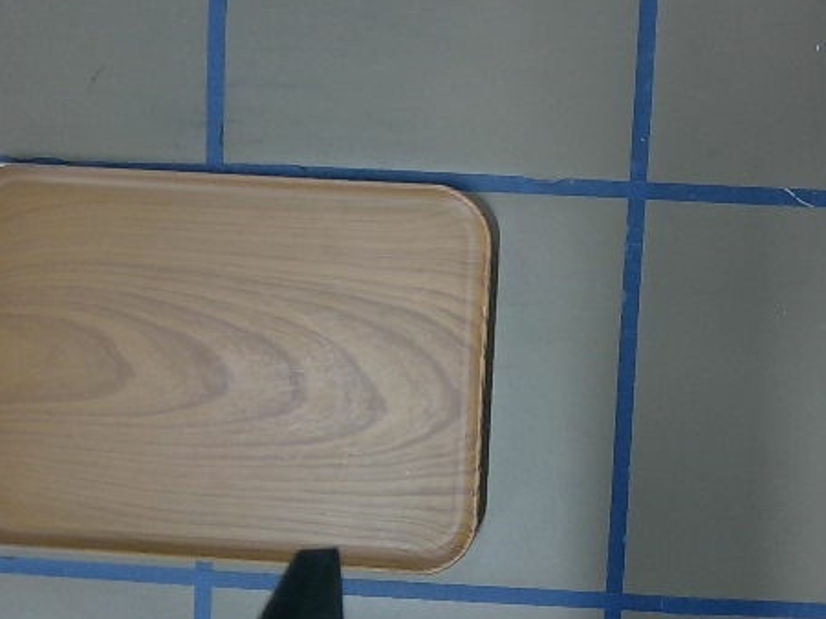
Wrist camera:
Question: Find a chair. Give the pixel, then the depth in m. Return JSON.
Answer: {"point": null, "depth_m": null}

